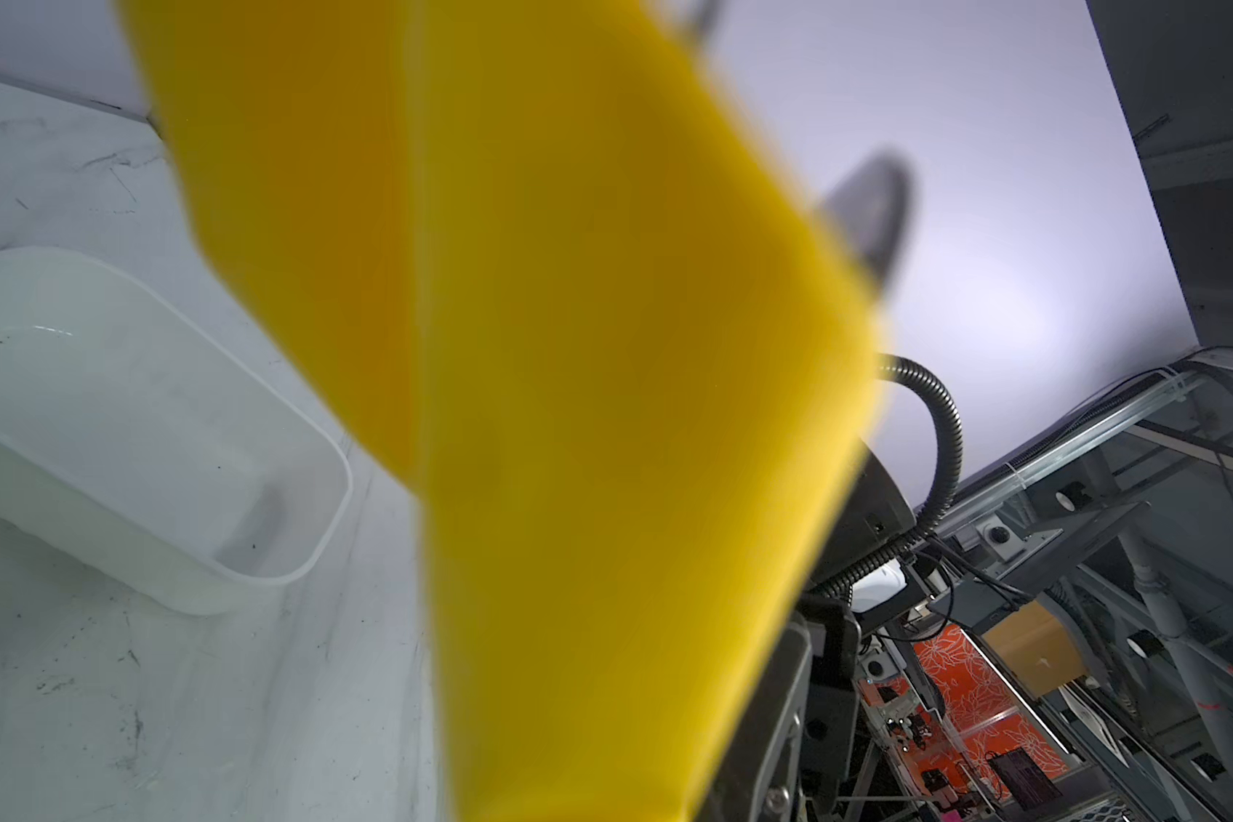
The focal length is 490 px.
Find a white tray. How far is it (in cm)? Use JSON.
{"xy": [114, 437], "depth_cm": 35.4}
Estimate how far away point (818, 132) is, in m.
0.605
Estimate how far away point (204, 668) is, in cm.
32.5
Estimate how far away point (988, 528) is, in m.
0.736
